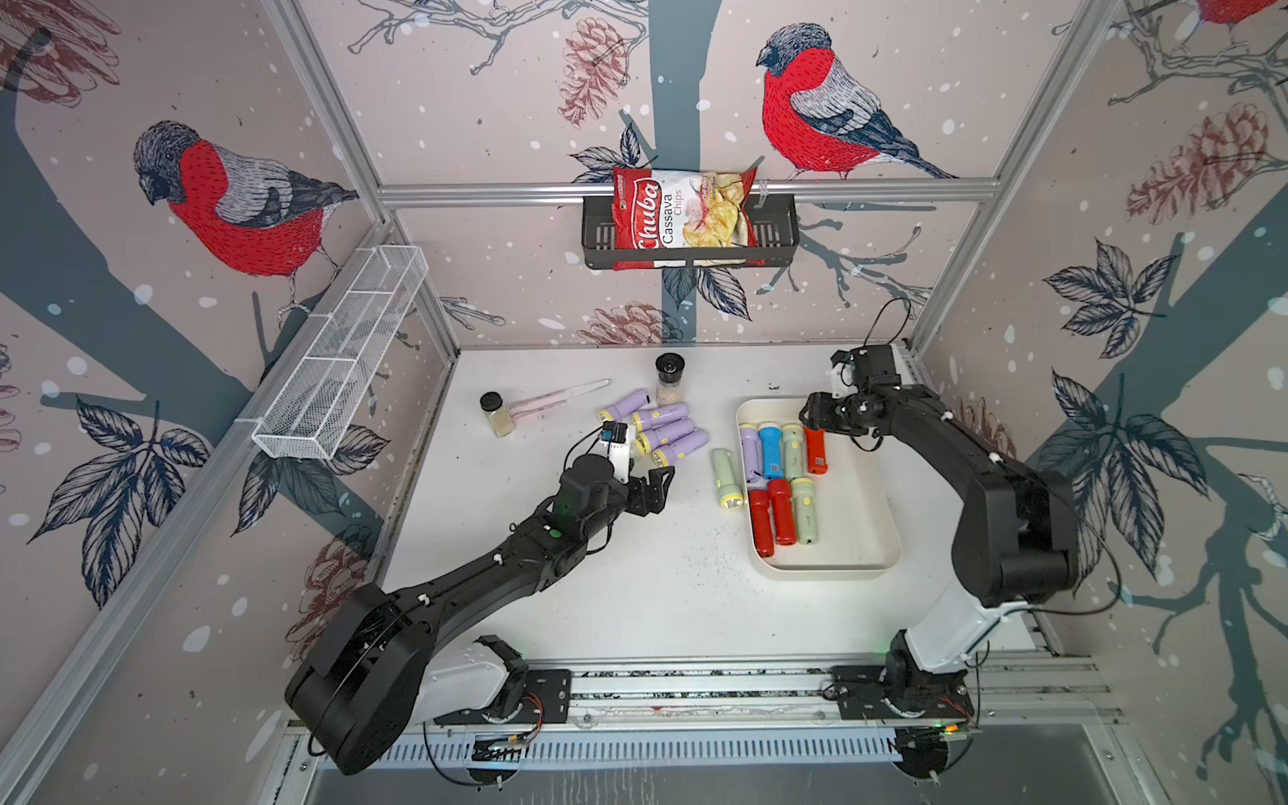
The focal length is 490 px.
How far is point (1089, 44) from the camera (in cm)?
75.3
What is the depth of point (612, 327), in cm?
123.8
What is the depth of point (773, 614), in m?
0.838
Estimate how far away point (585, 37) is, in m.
0.785
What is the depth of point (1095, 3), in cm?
72.3
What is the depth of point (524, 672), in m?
0.682
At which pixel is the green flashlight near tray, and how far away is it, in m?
(728, 477), 0.965 m
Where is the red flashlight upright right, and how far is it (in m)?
(759, 501), 0.918 m
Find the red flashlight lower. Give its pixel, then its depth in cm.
(781, 489), 94.4 cm
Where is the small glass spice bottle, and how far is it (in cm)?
(492, 402), 98.5 cm
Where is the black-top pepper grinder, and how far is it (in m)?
(669, 365), 1.038 m
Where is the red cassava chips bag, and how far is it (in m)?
(652, 208), 0.886 m
